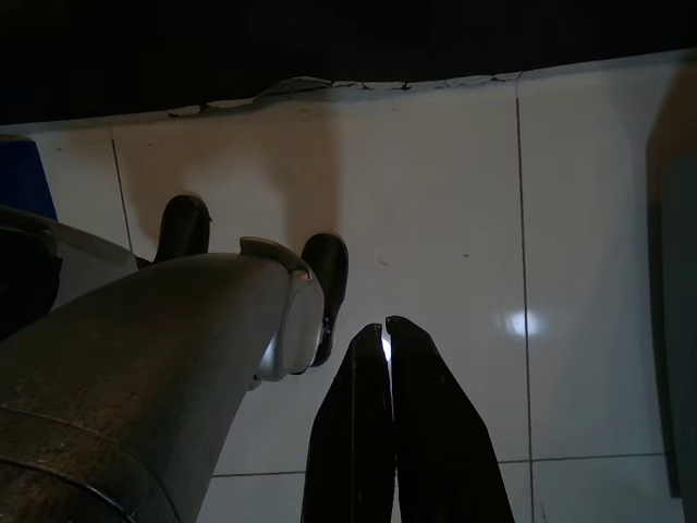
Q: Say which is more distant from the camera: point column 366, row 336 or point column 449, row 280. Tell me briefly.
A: Point column 449, row 280, by depth.
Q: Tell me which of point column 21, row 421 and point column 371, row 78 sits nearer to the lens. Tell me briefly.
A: It's point column 21, row 421.
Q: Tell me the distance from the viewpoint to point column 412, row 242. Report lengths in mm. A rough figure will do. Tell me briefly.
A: It's about 622 mm away.
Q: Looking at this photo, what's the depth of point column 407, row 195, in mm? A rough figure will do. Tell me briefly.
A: The depth is 616 mm.
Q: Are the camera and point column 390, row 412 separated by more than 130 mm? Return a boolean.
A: false
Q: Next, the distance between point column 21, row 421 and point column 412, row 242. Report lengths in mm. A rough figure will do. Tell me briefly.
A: 551 mm or so.
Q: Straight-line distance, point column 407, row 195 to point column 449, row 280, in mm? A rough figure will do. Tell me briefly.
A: Just about 135 mm.
